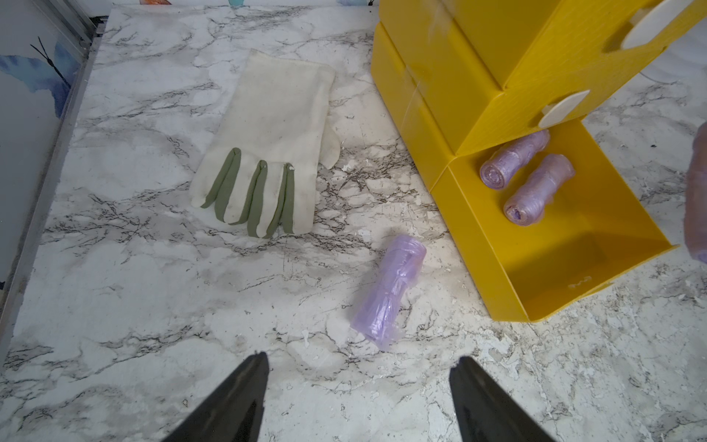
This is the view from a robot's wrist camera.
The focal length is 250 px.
Q1. Give me the difference in range between point [90, 183] and point [203, 351], the first being farther.
A1. 47 millimetres

Q2. is point [625, 265] closer than 400 millimetres to the camera
A2. yes

Q3. What distance is point [436, 381] from the camera at?
A3. 250 millimetres

